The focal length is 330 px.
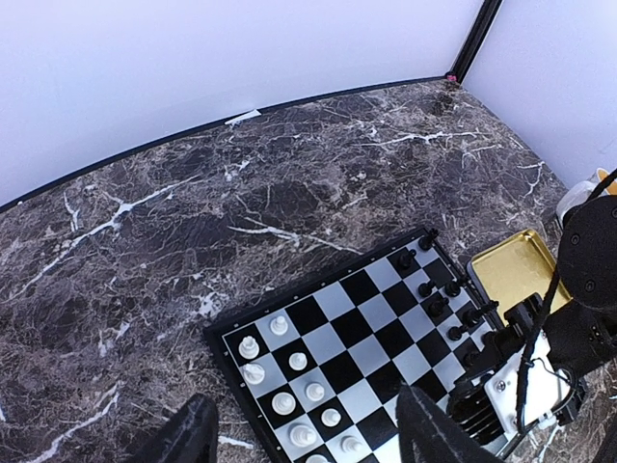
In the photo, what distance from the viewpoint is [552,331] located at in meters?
0.18

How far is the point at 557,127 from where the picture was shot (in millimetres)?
567

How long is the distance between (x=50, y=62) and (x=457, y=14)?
749 mm

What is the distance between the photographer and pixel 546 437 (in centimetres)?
26.7

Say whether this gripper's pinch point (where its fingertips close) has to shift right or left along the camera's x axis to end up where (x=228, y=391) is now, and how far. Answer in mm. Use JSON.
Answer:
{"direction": "left", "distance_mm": 68}

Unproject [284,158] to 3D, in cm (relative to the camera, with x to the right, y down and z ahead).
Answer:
(-2.1, -9.9, 43.8)

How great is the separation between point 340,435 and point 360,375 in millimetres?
58

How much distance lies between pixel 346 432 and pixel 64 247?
0.36 meters

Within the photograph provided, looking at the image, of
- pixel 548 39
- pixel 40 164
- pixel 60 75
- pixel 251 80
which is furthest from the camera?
pixel 548 39

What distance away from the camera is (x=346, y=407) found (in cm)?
26.3

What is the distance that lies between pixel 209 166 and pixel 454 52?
66.0cm

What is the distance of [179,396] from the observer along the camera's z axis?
0.26 metres

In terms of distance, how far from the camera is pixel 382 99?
0.56 meters

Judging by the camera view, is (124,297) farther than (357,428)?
Yes

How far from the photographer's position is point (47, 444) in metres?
0.20

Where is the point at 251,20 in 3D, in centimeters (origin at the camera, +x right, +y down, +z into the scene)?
(-6.6, -28.4, 37.8)

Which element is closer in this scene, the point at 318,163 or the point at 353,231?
the point at 353,231

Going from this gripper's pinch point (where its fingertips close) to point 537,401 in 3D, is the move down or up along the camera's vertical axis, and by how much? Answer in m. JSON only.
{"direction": "down", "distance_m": 0.046}

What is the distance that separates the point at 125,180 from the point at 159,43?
17.8 cm

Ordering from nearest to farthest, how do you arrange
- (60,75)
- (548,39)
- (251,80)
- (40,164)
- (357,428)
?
(357,428), (60,75), (40,164), (251,80), (548,39)

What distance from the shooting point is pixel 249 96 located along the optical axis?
1.600ft

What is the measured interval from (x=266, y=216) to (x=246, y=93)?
0.732 feet

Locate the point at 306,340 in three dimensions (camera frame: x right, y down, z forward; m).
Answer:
(0.005, 0.098, 0.293)

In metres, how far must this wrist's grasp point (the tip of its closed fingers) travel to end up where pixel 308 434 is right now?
0.19

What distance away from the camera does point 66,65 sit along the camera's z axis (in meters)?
0.28

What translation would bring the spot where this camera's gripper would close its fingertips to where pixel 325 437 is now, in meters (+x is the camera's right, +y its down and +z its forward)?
(0.019, 0.120, 0.153)

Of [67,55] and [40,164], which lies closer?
[67,55]
